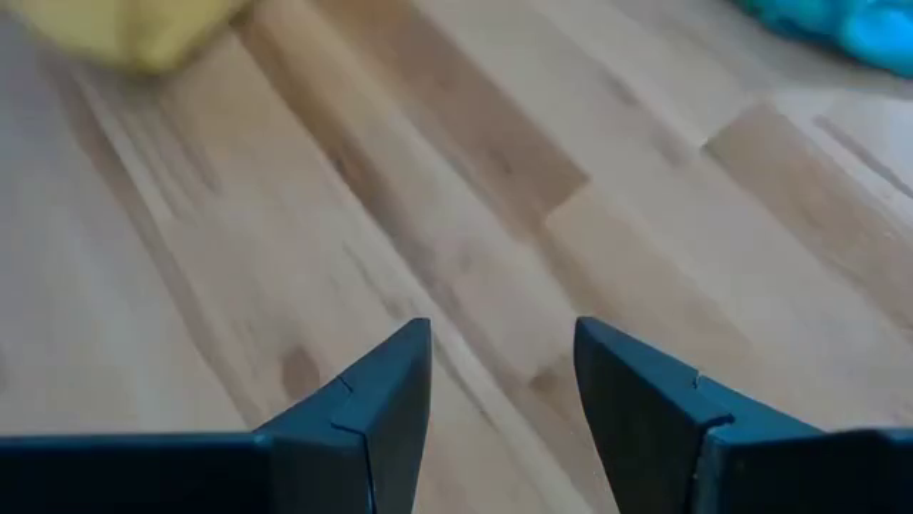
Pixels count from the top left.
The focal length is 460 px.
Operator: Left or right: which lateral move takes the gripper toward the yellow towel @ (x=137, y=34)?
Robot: Left.
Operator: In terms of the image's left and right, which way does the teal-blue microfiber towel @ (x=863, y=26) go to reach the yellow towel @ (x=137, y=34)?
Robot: Left.
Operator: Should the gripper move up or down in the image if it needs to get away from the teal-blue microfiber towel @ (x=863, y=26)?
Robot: Down.
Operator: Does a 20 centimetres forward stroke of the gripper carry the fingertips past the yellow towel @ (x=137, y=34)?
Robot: Yes.
